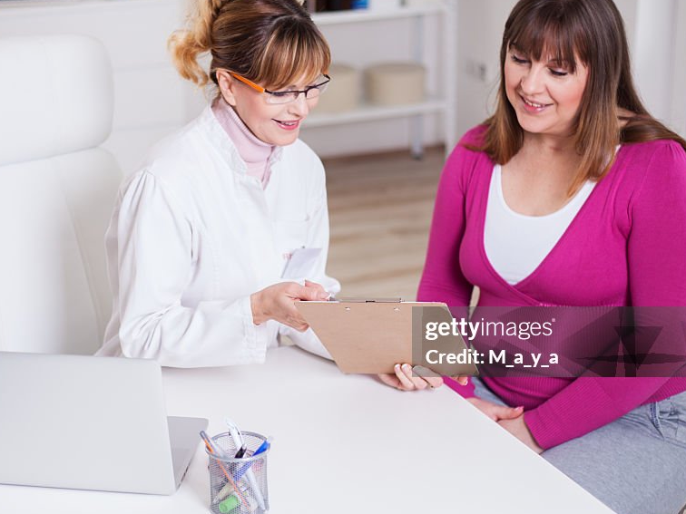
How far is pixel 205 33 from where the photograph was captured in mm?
1939

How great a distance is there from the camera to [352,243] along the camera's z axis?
4.30 m

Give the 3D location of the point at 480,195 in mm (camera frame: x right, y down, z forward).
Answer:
(267, -120, 2090)

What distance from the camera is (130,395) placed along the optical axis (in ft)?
4.66

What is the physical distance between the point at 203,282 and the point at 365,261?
221 centimetres

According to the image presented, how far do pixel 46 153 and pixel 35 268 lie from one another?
23 cm

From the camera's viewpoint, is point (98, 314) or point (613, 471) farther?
point (98, 314)

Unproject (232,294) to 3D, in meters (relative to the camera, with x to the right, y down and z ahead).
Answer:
(-0.20, 0.07, 1.94)

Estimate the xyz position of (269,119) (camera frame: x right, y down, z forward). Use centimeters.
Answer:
(-13, -24, 188)

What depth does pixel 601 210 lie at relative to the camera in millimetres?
1952

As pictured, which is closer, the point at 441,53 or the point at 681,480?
the point at 681,480

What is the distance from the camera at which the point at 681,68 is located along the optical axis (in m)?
4.09

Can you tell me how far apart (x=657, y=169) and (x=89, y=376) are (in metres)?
1.07

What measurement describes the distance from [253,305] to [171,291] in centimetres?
16

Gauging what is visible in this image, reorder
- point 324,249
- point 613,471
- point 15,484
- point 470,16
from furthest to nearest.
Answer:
point 470,16 > point 324,249 > point 613,471 > point 15,484

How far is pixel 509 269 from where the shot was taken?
205 cm

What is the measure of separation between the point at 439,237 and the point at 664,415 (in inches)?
22.2

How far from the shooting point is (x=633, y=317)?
1982 mm

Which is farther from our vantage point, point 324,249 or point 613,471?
point 324,249

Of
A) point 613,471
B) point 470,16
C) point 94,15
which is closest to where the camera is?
point 613,471

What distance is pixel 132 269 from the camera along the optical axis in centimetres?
181

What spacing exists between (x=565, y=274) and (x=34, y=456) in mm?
1001

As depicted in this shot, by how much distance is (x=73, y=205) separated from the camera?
2.14m
